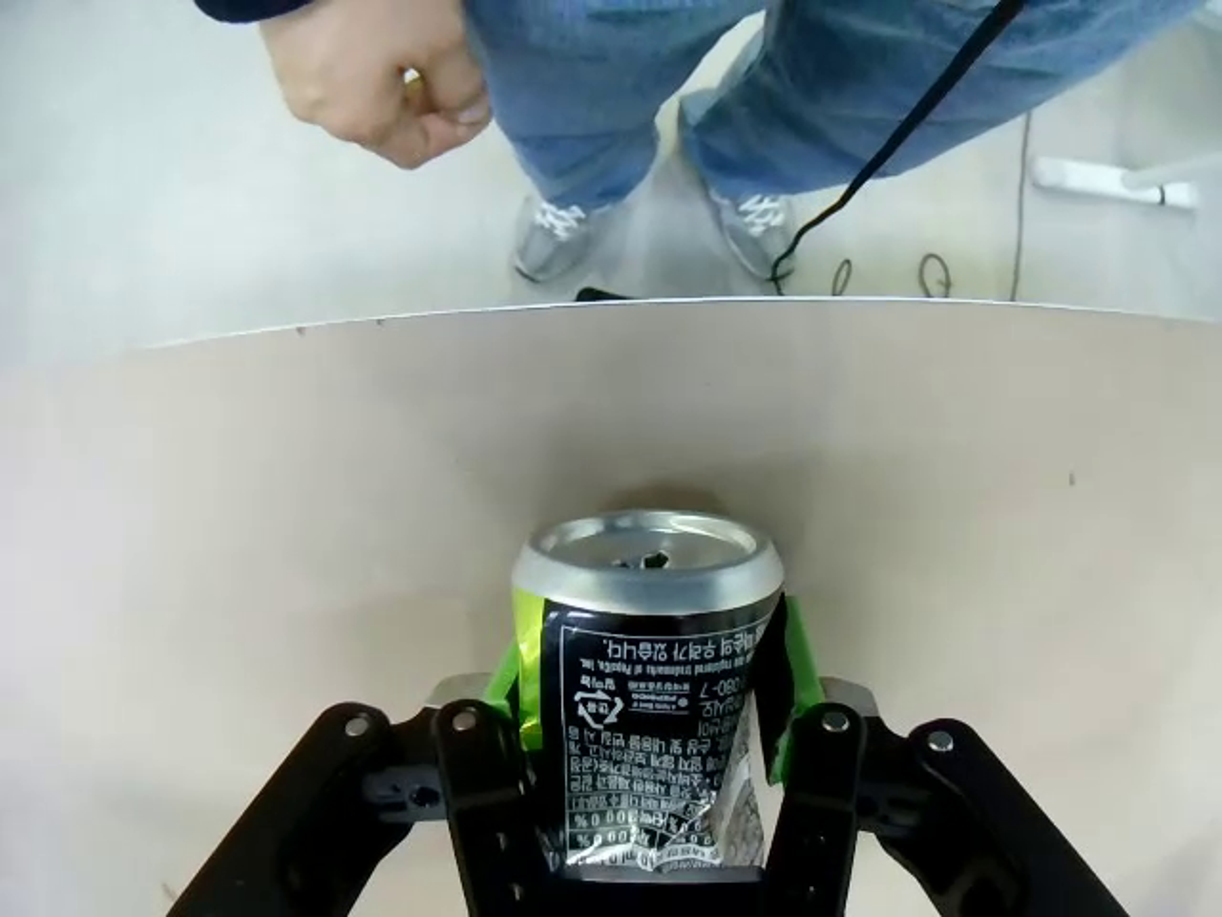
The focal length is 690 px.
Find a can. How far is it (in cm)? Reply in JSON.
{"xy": [642, 606], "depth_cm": 10.9}
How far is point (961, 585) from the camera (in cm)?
15.4
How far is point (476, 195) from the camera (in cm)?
92.3
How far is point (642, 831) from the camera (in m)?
0.110
